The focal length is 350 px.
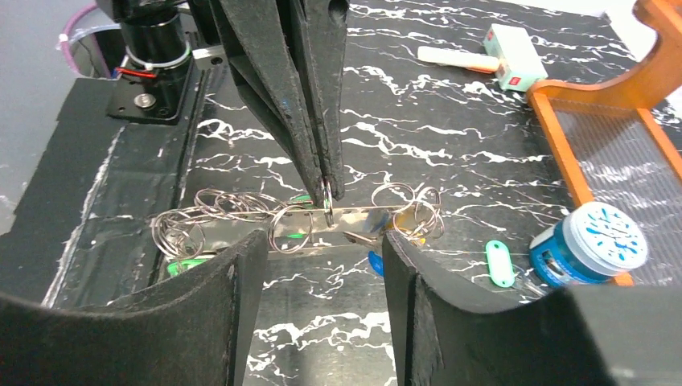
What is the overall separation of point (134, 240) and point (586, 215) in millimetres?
394

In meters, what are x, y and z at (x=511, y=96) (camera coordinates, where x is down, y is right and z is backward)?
(-0.144, 0.243, -0.495)

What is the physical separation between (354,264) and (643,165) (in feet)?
1.405

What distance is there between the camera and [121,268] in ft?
0.928

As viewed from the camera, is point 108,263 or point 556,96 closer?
point 108,263

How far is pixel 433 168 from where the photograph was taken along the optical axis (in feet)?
1.297

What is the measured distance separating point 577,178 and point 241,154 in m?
0.375

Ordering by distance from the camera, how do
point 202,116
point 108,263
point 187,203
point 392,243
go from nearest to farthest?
point 392,243, point 108,263, point 187,203, point 202,116

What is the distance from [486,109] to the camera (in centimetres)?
46.8

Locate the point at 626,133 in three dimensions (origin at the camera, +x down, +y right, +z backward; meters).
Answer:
(-0.090, 0.401, -0.486)

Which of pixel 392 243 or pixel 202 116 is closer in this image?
pixel 392 243

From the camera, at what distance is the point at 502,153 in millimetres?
429

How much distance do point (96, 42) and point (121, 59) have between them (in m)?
0.042

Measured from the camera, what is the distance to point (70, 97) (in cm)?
36.1

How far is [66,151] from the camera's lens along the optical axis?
32.6 cm

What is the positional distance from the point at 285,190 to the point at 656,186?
0.468 m

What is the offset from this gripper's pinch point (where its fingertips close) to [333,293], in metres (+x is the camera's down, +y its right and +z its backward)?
(0.066, 0.001, -0.150)

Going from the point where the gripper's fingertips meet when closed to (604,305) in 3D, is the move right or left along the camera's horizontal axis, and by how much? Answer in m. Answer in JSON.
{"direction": "right", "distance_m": 0.033}

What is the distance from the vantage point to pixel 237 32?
12.2 cm

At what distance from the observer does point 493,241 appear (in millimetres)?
354

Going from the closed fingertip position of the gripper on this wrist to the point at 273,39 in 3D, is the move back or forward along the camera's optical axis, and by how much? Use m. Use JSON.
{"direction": "back", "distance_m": 0.023}

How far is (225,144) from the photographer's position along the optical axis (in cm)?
36.4

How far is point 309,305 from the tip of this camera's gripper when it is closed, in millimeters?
161

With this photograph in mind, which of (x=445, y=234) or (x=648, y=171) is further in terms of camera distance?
(x=648, y=171)

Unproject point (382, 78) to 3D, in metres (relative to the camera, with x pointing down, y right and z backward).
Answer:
(-0.158, 0.055, -0.466)

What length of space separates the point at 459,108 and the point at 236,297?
44.3 cm

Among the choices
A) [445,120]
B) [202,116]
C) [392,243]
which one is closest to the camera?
[392,243]
